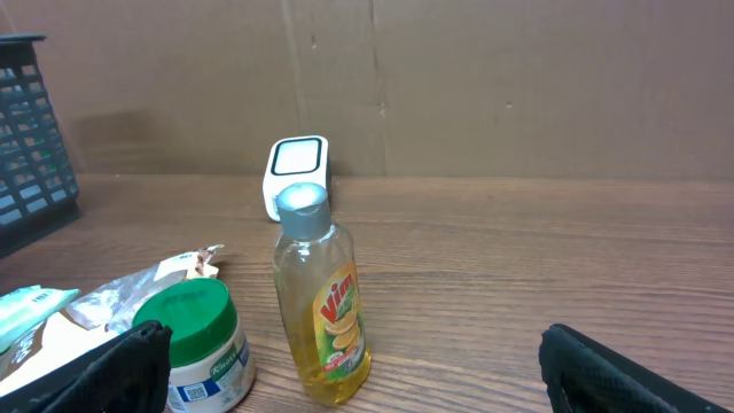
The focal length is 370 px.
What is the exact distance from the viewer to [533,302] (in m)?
0.343

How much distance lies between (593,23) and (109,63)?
82.3 cm

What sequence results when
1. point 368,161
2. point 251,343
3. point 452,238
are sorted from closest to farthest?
point 251,343 < point 452,238 < point 368,161

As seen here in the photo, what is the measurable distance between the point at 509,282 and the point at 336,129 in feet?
1.280

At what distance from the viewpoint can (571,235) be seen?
430 millimetres

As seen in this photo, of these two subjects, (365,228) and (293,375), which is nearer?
(293,375)

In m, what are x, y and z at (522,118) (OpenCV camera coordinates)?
(0.234, -0.127, 0.544)

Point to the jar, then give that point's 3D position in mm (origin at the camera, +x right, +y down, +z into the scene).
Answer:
(207, 351), at (-104, 98, 247)

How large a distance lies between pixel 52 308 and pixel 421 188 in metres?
0.484

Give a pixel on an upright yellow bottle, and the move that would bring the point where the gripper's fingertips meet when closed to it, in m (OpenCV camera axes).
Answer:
(321, 304), offset (-0.026, 0.027, 0.137)

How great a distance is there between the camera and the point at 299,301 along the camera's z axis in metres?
0.229

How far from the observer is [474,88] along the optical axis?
54.4 centimetres

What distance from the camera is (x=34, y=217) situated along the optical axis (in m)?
0.557

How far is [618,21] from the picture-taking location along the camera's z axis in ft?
1.504

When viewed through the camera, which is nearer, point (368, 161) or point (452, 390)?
point (452, 390)

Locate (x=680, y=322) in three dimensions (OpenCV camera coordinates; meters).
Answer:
(0.262, 0.097, 0.304)

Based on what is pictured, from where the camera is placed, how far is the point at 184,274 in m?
0.371

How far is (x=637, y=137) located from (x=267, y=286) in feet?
1.738

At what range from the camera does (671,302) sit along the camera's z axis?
32.3 centimetres
